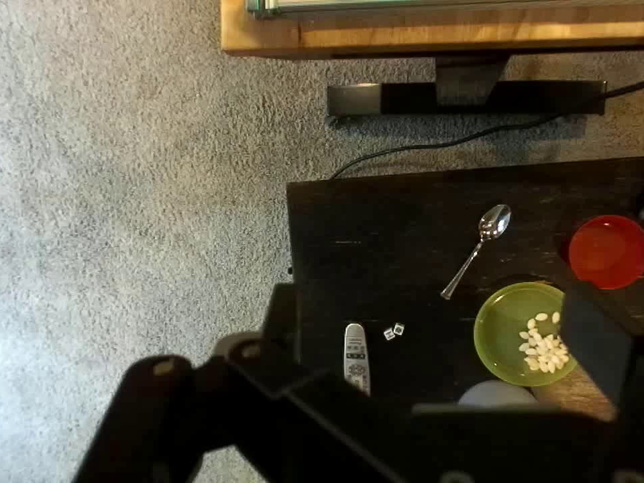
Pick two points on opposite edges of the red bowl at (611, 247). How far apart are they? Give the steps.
Actual span ≈ 12.1 cm
Opposite edges: (609, 215), (609, 289)
Span in the image = 289 − 215 = 74 px
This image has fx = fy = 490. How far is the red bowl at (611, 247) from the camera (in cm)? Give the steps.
Depth = focal length × actual span / span in the image = 490 × 12.1 / 74 = 80.1 cm
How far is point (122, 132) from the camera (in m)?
1.415
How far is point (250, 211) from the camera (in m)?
1.385
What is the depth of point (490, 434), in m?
0.090
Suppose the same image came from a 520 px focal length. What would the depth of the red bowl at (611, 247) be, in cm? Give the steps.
Depth = focal length × actual span / span in the image = 520 × 12.1 / 74 = 85.0 cm
